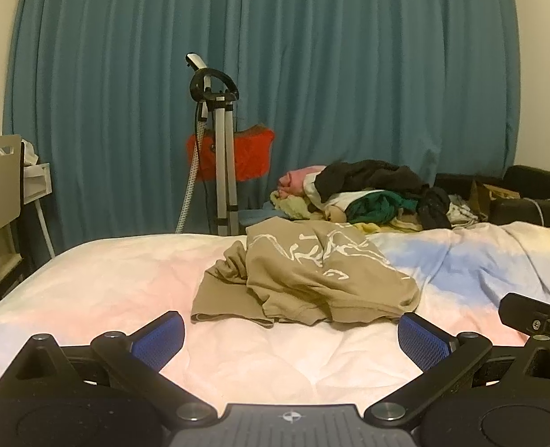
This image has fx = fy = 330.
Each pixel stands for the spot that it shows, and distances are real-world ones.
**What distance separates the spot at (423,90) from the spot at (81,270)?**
About 165.4 cm

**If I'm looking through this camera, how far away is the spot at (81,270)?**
About 49.4 cm

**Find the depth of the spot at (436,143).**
About 151.8 cm

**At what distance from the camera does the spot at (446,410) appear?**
About 5.4 cm

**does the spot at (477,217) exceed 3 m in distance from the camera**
No

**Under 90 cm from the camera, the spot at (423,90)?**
No

